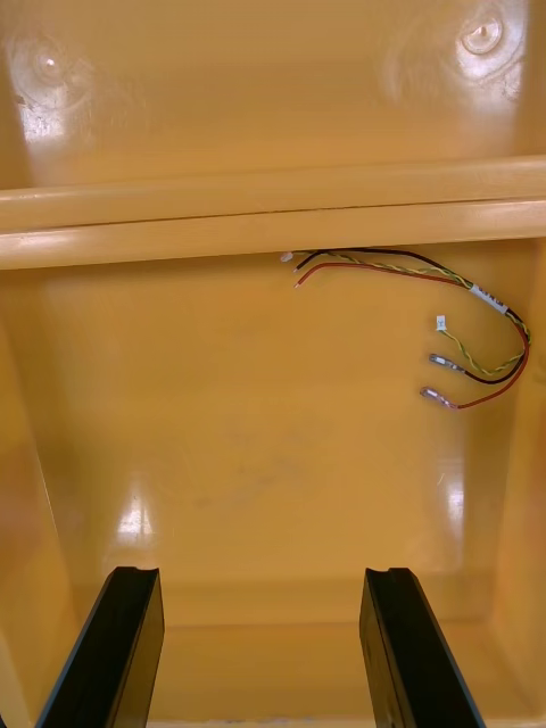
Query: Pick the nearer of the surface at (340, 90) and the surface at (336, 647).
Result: The surface at (340, 90).
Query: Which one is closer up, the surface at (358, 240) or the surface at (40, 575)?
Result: The surface at (358, 240).
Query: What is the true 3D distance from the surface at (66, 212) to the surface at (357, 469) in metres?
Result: Around 0.216 m.
